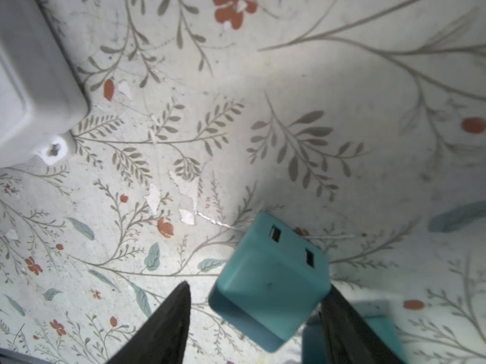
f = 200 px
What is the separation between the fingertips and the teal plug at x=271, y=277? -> I estimate 0.018 m.
